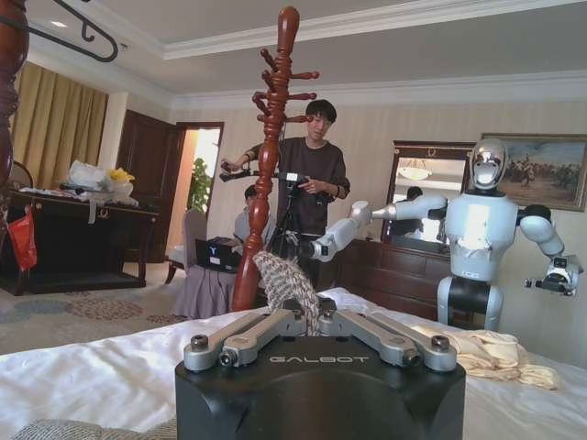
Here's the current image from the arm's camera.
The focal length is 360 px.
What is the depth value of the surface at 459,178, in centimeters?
322.0
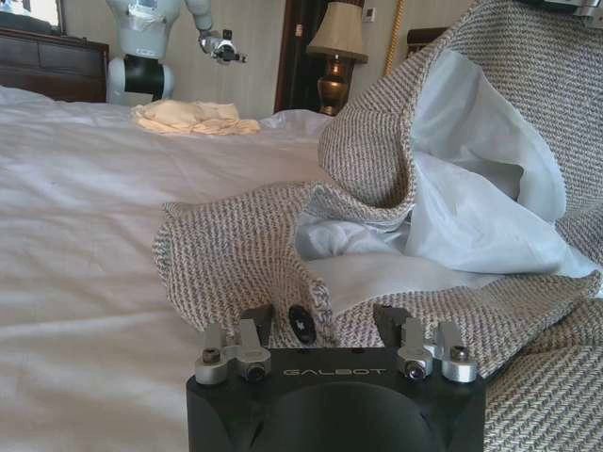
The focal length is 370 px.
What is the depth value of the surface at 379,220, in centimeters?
33.6
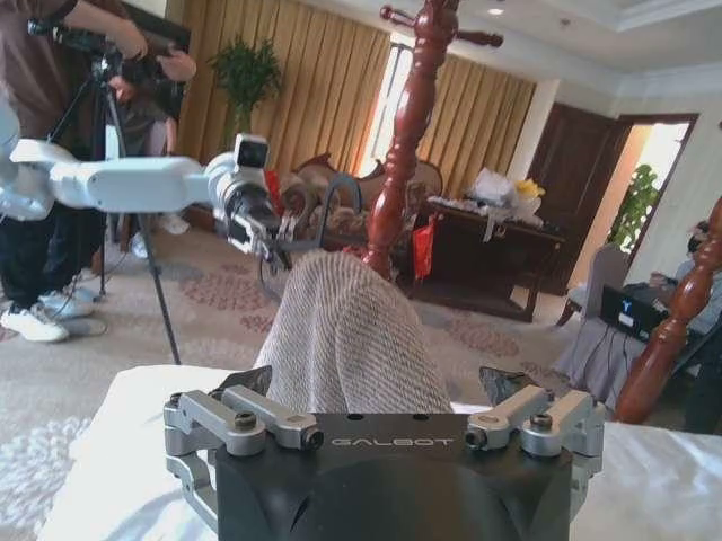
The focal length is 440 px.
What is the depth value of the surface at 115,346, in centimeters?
190.4
